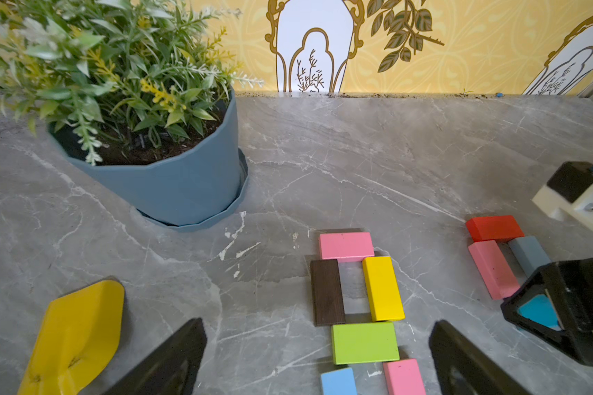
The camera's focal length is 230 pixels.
Estimate how much forward motion is left before the fingertips draw level with the blue block near [340, 392].
=> About 4.4cm.
Give the two-axis move, ignoring depth, that centers the gripper on the blue block near [340, 392].
=> 2.3cm to the right / 13.6cm down.
how much left or right till im lined up with the red block near [490, 228]
=> 22.4cm to the right.
how far ahead along the gripper direction is the green block near [365, 342]
=> About 7.4cm.
Report fingertip-to-dark brown block near [326, 286] range.
=> About 14.7cm.
For alignment with the green block near [365, 342], would you move the gripper left or right?
=> Right.
